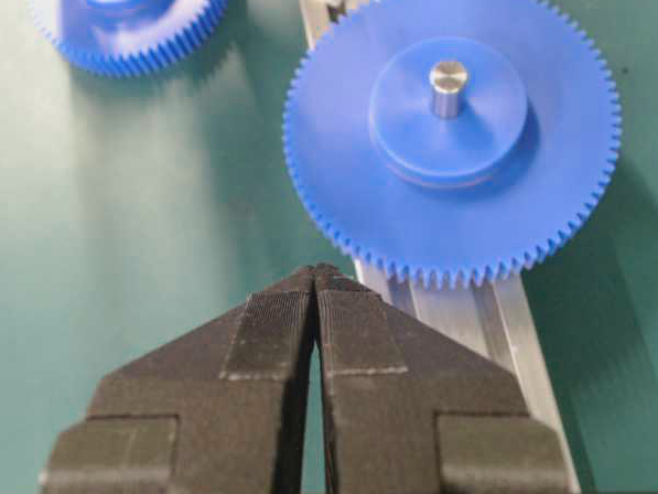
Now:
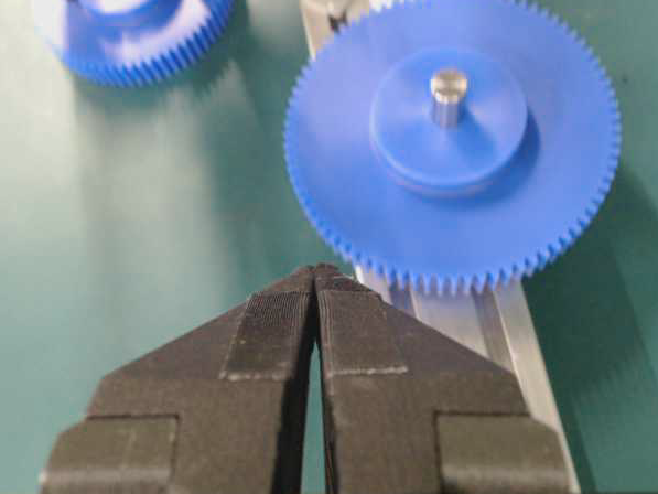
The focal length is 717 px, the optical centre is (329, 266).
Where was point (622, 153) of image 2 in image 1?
[622, 145]
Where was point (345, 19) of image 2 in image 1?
[344, 9]
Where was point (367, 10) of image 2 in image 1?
[366, 0]
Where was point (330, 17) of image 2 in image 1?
[328, 7]
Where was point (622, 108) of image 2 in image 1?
[622, 100]
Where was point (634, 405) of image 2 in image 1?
[632, 397]
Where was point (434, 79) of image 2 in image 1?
[434, 70]
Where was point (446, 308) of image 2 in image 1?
[446, 300]
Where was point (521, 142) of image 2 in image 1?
[522, 134]
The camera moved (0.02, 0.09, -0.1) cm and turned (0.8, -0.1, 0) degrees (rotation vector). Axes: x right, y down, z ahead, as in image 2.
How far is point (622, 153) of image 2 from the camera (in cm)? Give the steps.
Same point in image 1: (622, 145)
Lens distortion: small
With the camera's turn undone = (622, 145) rotated by (-0.8, 0.1, 0) degrees = (623, 155)
Parallax in y = 155 - 153 = 2 px, too small to triangulate
Depth ~ 29.9 cm
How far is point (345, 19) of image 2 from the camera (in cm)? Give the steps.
Same point in image 1: (344, 9)
Lens distortion: small
With the camera's turn undone = (344, 9) rotated by (-0.8, 0.1, 0) degrees = (345, 20)
Parallax in y = 20 - 19 = 1 px, too small to triangulate
Depth ~ 30.8 cm
